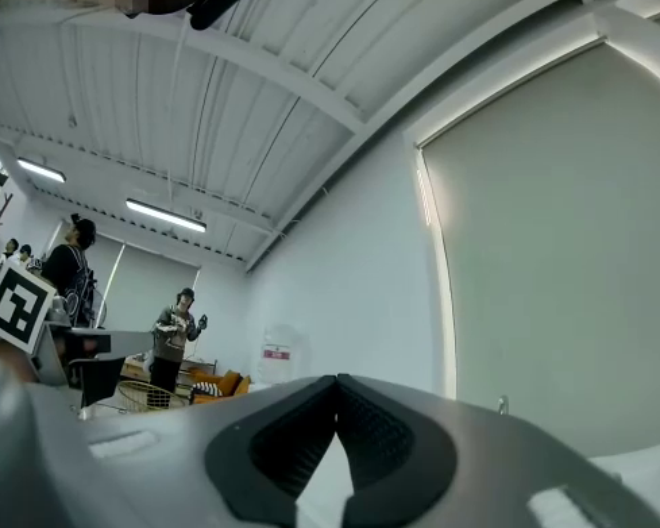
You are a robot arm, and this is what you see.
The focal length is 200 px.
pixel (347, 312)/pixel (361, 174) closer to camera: pixel (347, 312)
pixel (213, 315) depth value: 3.78 m
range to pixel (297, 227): 2.65 m
